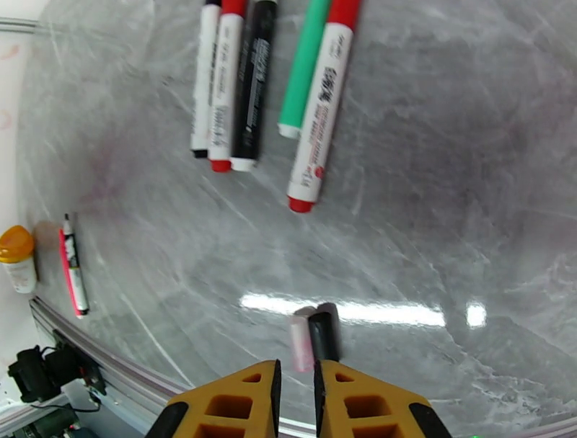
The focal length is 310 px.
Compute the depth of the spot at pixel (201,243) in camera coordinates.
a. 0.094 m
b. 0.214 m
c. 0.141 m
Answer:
b
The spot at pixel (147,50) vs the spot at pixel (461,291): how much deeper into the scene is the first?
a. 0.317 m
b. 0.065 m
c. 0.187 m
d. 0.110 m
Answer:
b
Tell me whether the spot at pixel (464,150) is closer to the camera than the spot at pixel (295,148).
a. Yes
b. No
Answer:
a
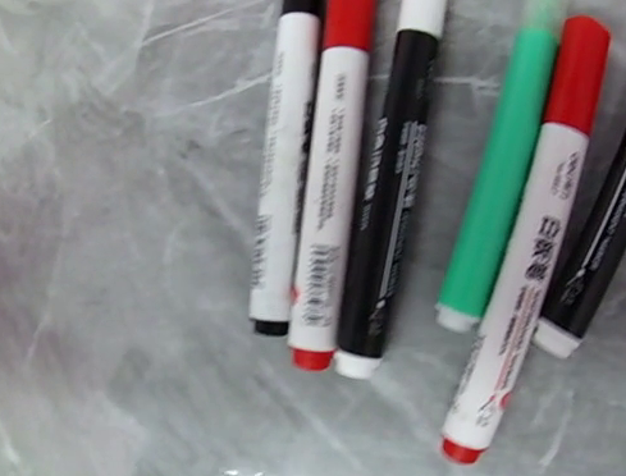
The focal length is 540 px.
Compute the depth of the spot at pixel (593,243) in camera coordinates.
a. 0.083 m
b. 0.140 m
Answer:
b
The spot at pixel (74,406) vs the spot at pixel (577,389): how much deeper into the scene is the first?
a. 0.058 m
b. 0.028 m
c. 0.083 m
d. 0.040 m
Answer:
c
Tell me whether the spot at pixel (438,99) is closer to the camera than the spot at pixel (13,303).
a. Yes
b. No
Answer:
a
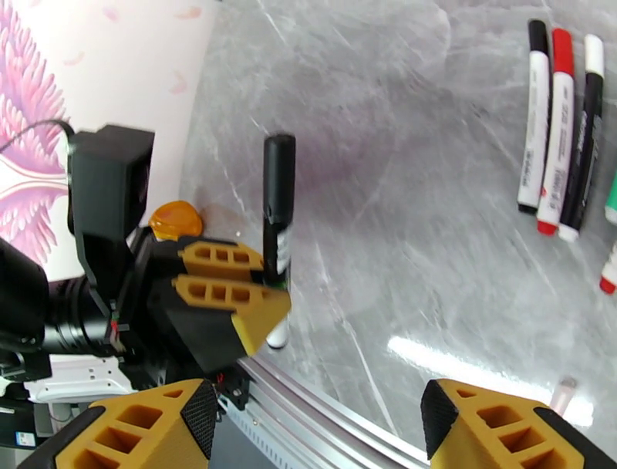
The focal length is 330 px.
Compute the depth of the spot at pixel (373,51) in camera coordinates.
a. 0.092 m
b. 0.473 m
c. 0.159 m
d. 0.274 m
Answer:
d
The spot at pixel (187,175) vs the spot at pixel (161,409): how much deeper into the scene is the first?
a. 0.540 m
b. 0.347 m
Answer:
a
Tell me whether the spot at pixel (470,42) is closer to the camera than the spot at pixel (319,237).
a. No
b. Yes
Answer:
b
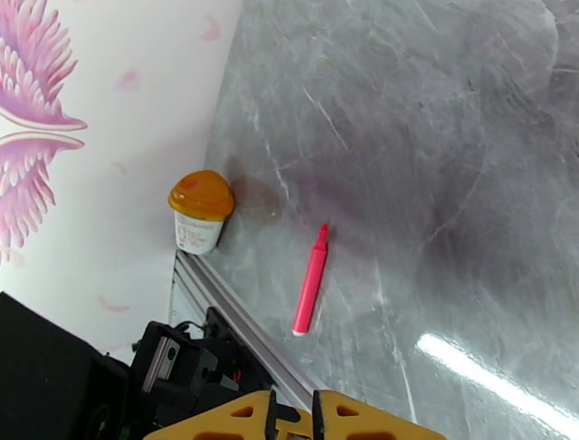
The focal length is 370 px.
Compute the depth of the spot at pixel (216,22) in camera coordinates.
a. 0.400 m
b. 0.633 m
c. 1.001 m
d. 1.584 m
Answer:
b
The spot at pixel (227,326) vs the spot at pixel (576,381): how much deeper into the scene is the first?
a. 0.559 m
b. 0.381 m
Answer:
b
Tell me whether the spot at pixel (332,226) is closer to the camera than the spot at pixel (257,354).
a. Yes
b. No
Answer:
a
